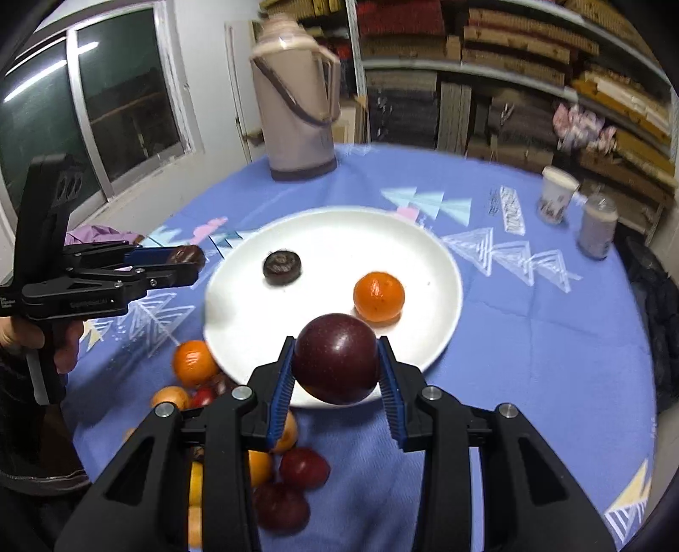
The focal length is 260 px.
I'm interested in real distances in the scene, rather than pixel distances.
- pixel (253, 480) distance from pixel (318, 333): 12.3 centimeters
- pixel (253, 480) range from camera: 12.8 centimeters
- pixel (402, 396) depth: 7.4 centimeters
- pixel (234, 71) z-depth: 111.2 centimeters
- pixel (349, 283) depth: 28.2 centimeters
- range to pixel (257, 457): 13.9 centimeters
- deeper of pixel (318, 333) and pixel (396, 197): pixel (396, 197)
